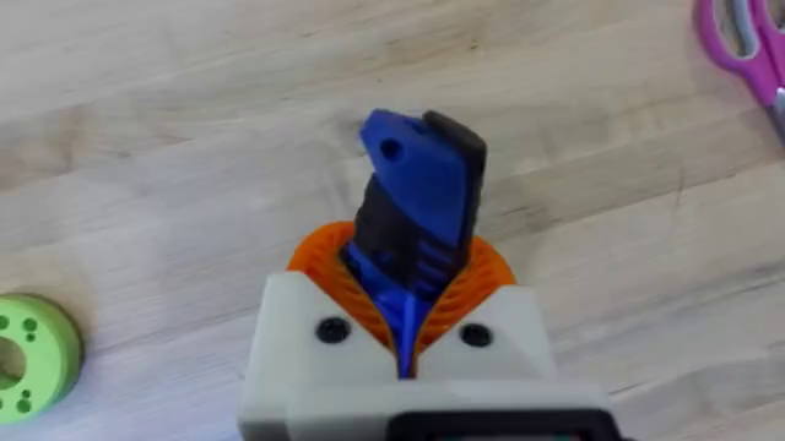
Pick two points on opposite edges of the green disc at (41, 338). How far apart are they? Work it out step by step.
True span ≈ 7.8 cm
Edge pixels: (41, 297), (41, 410)
Span in pixels = 410 − 297 = 113 px
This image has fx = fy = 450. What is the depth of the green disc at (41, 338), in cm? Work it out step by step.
Distance = focal length × true span / span in pixels = 450 × 7.8 / 113 = 31.1 cm
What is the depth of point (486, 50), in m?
0.348
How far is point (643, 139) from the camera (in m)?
0.356
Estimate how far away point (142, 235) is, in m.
0.333
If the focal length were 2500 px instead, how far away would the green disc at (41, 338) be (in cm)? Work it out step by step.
Distance = focal length × true span / span in pixels = 2500 × 7.8 / 113 = 172.6 cm
